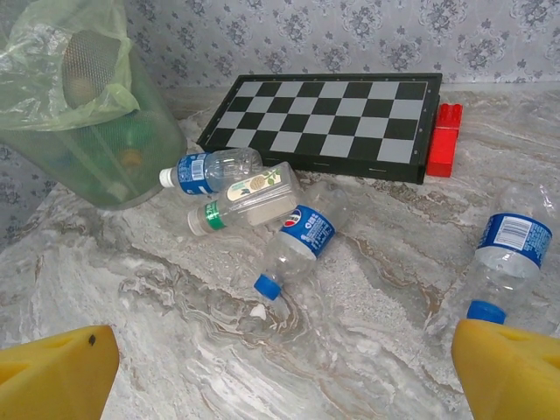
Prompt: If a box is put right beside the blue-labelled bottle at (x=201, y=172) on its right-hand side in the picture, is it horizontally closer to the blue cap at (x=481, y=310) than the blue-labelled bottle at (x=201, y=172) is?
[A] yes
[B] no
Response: A

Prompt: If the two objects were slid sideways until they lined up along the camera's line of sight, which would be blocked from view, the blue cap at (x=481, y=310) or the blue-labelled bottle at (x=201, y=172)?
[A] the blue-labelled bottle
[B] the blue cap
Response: A

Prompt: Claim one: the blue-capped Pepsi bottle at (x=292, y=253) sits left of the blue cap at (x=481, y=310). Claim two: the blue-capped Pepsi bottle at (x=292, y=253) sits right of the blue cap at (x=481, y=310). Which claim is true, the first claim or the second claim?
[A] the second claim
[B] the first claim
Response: B

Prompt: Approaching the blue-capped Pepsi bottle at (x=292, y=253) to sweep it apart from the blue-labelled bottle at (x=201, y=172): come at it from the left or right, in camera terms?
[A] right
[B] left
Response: B

